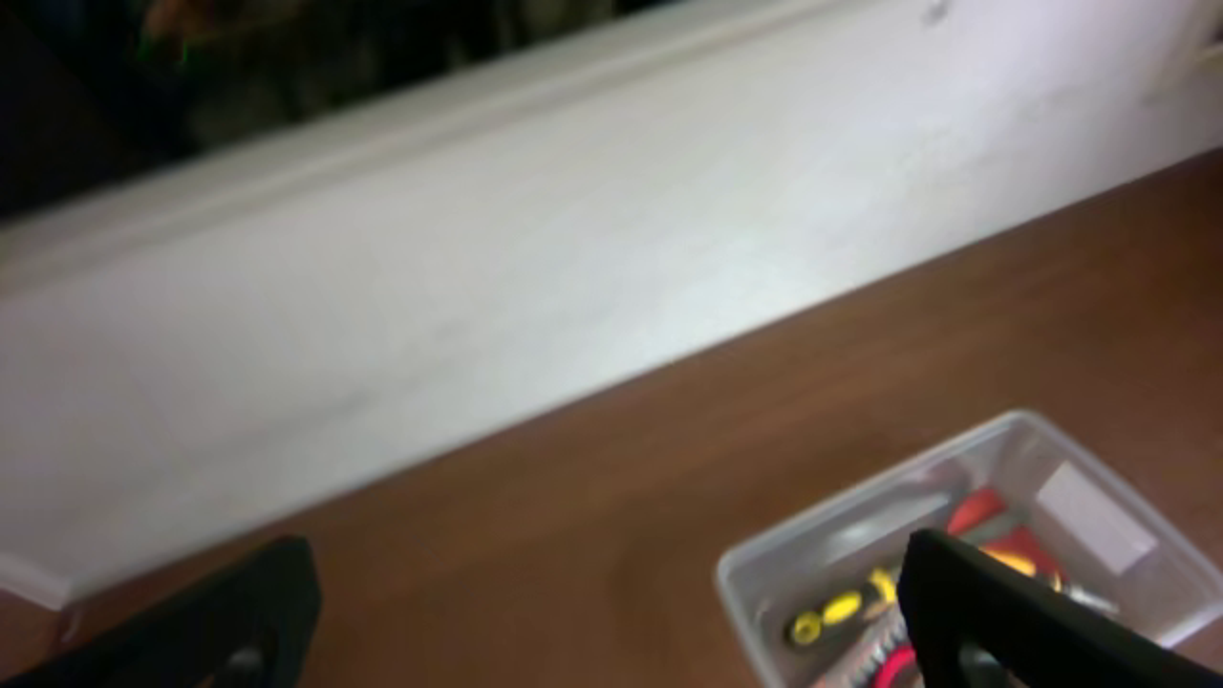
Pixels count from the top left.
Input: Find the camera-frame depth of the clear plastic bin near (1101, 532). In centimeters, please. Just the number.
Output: 49.5
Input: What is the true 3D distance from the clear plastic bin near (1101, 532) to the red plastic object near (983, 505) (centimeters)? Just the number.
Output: 9.2
